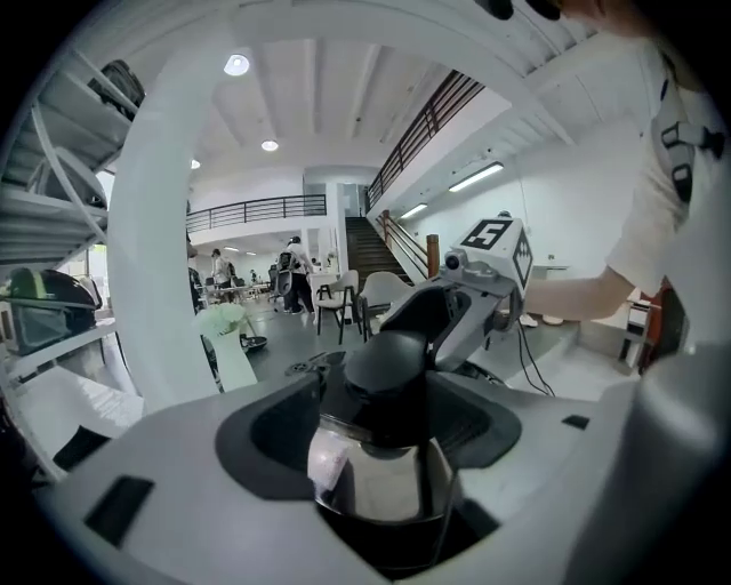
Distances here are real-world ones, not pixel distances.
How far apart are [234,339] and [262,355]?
5.556ft

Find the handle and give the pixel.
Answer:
(393, 367)

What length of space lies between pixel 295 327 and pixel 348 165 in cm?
638.0

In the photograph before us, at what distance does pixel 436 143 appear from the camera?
2.08m

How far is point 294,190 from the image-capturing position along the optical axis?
5.53 metres

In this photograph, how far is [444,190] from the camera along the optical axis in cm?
366.1

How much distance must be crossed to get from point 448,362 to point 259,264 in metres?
7.44

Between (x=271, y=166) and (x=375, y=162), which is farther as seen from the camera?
(x=375, y=162)

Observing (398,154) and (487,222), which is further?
(398,154)

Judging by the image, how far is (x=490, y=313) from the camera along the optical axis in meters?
0.14

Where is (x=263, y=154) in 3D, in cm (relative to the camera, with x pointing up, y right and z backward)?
(472.3, -377.7, -455.2)

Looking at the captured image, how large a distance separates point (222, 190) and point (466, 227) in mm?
7791

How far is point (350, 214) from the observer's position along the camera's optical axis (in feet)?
21.03

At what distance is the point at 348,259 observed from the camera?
2.44m

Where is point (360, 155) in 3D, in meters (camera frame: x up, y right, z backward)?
(5.225, -0.423, -5.768)

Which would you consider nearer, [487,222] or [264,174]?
[487,222]

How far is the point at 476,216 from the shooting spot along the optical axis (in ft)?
10.14

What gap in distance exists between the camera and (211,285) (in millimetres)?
4125
